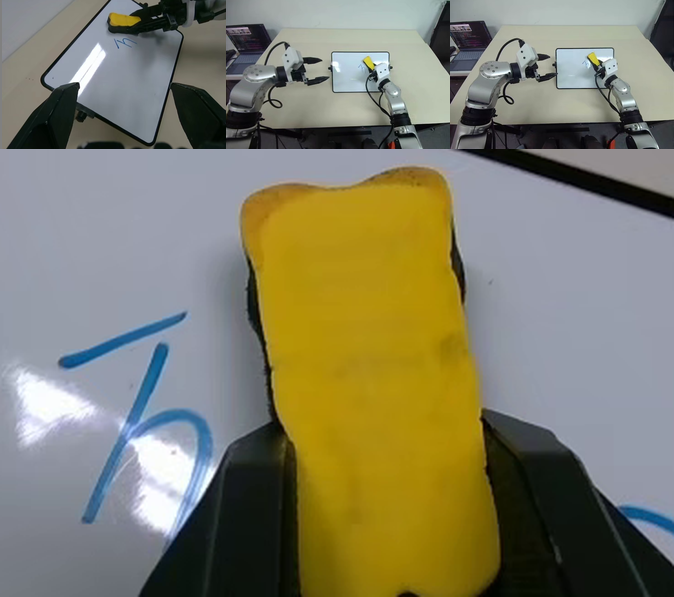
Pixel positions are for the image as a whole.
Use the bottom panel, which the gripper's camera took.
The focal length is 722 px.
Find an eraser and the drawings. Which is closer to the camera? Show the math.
Eraser: at (368, 423), depth ≈ 9.4 cm
Drawings: at (132, 423), depth ≈ 12.2 cm
Depths: 9.4 < 12.2
Answer: eraser
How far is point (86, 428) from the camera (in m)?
0.122
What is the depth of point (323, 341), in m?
0.099
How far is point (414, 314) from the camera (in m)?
0.101
